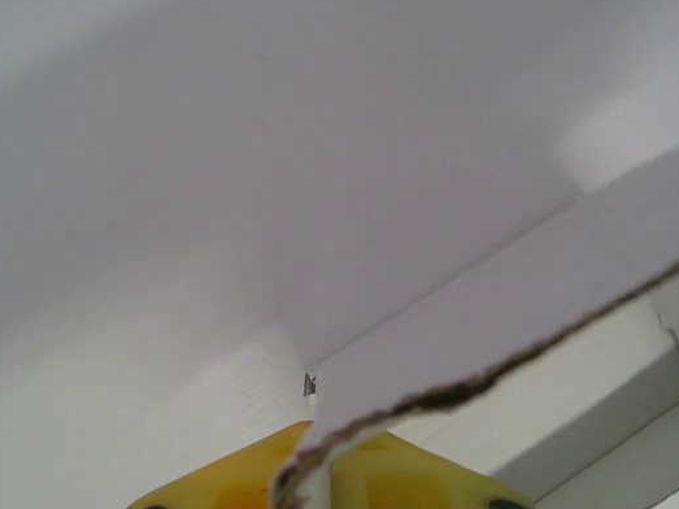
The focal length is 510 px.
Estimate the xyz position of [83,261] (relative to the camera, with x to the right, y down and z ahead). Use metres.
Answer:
(-0.104, 0.003, 0.200)

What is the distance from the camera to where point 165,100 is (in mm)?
213

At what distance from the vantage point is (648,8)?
0.833 ft

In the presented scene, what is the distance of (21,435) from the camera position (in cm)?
18.9

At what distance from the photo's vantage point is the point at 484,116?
0.235 meters

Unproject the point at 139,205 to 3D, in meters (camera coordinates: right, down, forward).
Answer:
(-0.083, -0.020, 0.206)

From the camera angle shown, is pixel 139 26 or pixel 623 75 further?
pixel 623 75

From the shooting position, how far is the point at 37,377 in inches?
7.58

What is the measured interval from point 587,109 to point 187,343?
0.209 meters

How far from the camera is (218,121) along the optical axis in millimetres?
215

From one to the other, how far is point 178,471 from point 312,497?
0.156 meters

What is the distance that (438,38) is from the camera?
0.772 ft

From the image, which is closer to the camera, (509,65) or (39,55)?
(39,55)

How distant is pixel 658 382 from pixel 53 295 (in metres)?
0.260

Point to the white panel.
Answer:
[483,326]

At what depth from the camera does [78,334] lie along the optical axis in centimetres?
19.7

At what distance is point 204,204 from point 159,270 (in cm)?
3.3
